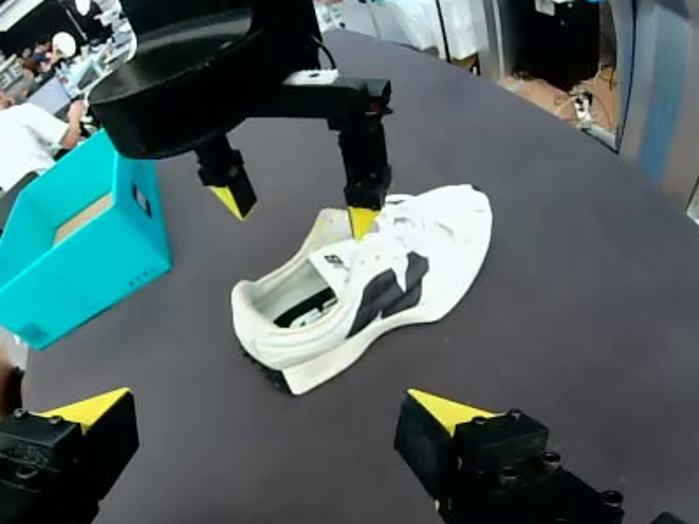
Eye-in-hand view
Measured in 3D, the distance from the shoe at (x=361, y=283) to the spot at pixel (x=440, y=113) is 40.8 centimetres.
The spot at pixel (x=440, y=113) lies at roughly 57.3 centimetres from the camera.
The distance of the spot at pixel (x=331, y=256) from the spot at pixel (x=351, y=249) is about 1.8 centimetres.
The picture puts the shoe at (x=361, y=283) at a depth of 29.6 centimetres.
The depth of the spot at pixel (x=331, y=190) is 51.5 centimetres.
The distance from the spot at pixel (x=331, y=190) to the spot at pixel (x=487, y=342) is 29.8 centimetres.
